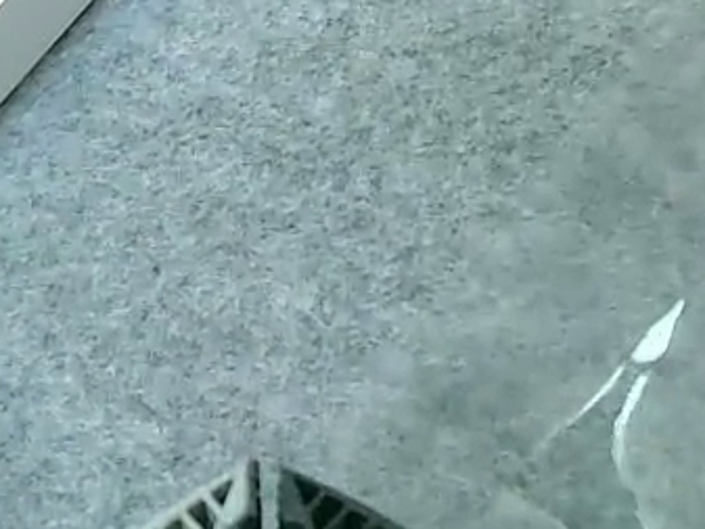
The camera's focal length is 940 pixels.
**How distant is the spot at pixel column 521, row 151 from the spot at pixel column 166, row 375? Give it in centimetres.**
The spot at pixel column 166, row 375 and the spot at pixel column 521, row 151 are 9.5 centimetres apart.

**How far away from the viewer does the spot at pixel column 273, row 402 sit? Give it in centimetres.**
The estimated depth of the spot at pixel column 273, row 402 from the camera is 20.0 centimetres.

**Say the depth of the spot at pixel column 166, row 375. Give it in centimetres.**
In this image, the depth of the spot at pixel column 166, row 375 is roughly 21.0 centimetres.

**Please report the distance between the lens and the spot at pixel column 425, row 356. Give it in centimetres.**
In this image, the depth of the spot at pixel column 425, row 356 is roughly 19.7 centimetres.

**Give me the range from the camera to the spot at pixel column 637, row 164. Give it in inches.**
From the viewpoint of this photo, the spot at pixel column 637, row 164 is 8.2 inches away.

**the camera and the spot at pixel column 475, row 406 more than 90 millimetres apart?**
Yes

